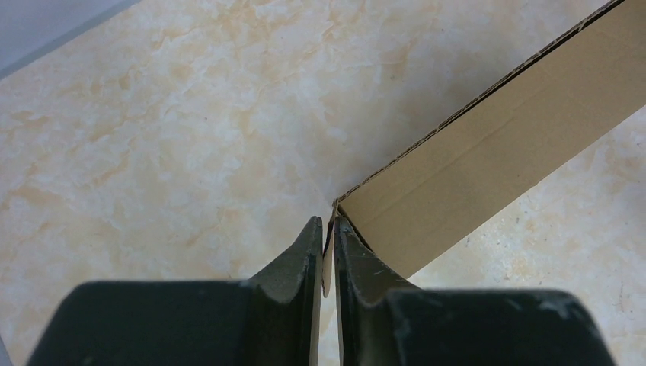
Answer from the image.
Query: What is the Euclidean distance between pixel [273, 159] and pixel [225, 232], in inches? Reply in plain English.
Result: The segment joining pixel [273, 159] and pixel [225, 232] has a length of 4.0 in.
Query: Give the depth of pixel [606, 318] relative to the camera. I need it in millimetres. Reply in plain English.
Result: Looking through the camera, pixel [606, 318] is about 350 mm away.
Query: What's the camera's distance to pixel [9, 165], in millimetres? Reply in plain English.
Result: Relative to the camera, pixel [9, 165] sits at a depth of 403 mm.
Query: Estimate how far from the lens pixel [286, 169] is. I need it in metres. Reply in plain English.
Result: In this image, the depth of pixel [286, 169] is roughly 0.387 m.
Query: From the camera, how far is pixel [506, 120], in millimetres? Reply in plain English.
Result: The camera sees pixel [506, 120] at a depth of 196 mm.
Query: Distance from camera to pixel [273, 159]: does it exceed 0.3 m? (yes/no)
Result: yes
